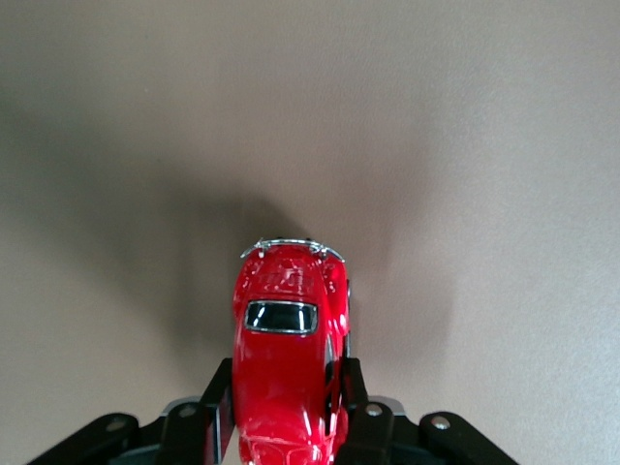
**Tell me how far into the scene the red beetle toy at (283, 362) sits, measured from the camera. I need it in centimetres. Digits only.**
12.6

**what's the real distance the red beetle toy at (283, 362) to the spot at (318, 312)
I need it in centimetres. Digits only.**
2.1

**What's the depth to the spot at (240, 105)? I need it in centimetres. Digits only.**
14.1

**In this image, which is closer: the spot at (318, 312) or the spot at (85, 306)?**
spot at (318, 312)

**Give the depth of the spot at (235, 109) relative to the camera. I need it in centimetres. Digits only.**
14.2

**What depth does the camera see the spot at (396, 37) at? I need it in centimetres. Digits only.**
12.7

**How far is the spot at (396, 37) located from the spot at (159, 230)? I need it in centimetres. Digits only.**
11.8

